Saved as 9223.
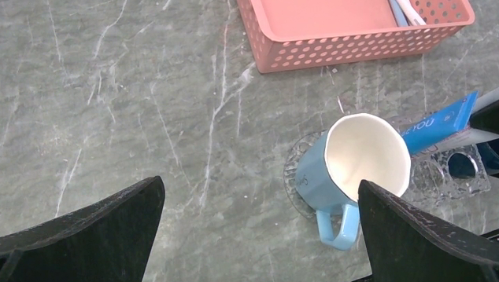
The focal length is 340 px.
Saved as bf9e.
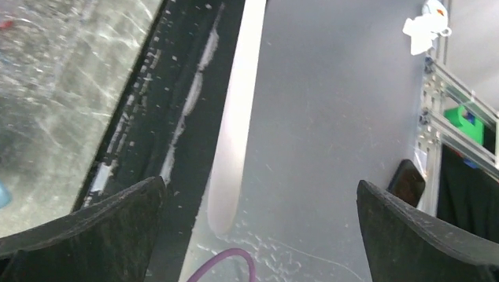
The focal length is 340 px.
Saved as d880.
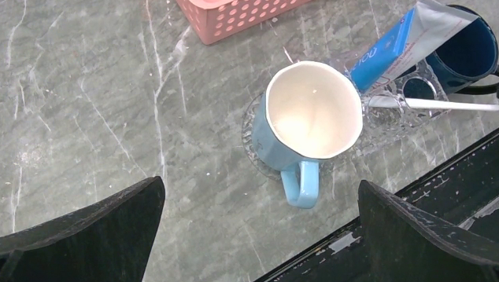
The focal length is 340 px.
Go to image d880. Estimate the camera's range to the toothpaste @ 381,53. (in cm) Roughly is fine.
about 28 cm
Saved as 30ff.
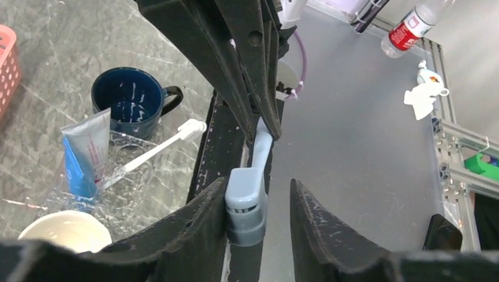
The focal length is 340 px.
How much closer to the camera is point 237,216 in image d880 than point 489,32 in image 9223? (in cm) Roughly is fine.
19 cm
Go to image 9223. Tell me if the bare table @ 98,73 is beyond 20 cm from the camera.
yes
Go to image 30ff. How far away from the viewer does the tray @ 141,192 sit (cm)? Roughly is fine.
about 49 cm
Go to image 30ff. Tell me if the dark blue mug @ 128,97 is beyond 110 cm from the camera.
no
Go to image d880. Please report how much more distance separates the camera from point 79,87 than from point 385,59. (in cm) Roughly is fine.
about 9 cm
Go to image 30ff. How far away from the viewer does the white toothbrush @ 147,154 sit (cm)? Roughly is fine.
about 43 cm
